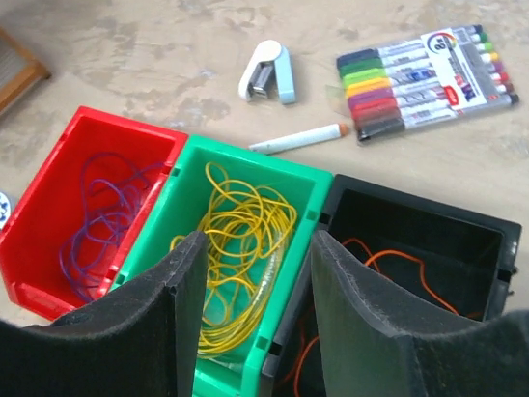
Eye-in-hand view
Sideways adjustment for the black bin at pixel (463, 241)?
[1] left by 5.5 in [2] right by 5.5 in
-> [2]
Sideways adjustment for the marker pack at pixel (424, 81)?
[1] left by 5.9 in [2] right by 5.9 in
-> [2]
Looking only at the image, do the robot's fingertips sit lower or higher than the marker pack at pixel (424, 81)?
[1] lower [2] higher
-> [1]
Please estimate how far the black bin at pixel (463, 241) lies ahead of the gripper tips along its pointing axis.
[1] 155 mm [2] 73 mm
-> [2]
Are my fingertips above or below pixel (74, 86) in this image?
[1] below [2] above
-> [1]
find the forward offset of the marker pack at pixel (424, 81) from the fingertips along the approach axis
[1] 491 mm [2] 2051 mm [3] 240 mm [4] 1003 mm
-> [3]
